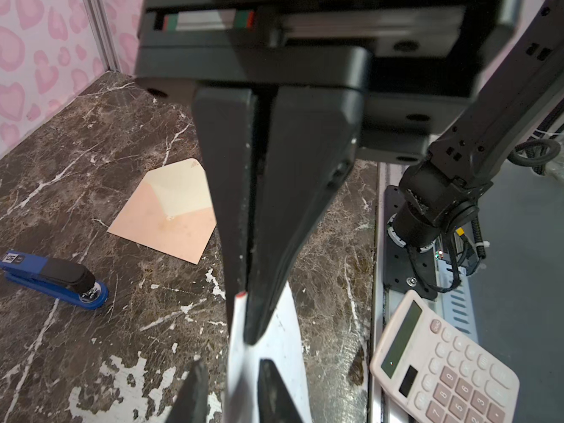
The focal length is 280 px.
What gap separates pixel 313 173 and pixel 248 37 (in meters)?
0.039

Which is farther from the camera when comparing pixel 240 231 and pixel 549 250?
pixel 549 250

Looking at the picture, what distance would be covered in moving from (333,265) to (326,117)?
400 millimetres

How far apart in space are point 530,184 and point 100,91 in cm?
93.1

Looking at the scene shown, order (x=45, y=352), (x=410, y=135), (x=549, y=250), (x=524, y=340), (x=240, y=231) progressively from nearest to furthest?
(x=240, y=231) → (x=410, y=135) → (x=45, y=352) → (x=524, y=340) → (x=549, y=250)

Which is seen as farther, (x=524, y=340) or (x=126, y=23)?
(x=126, y=23)

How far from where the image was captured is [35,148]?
1.623ft

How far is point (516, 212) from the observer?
0.578 m

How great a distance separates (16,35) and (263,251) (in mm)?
727

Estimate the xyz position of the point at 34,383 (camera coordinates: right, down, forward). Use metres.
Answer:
(-0.289, 0.189, 0.286)

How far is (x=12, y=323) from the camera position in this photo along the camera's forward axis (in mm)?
315

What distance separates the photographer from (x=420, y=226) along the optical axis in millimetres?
451

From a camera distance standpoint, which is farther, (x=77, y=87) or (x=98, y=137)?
(x=77, y=87)

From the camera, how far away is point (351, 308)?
0.419m

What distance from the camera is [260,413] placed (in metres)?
0.078

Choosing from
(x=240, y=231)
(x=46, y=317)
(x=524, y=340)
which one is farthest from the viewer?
(x=524, y=340)

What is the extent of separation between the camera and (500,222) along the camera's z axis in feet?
1.830

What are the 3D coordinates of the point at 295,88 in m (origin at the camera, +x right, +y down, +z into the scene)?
(0.003, -0.029, 0.074)

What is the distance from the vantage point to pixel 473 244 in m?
0.511

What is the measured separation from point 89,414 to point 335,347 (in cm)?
30.0

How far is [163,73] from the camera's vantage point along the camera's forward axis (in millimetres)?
84

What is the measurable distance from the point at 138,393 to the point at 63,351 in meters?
0.111

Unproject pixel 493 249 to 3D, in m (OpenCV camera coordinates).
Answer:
(0.325, 0.057, 0.519)
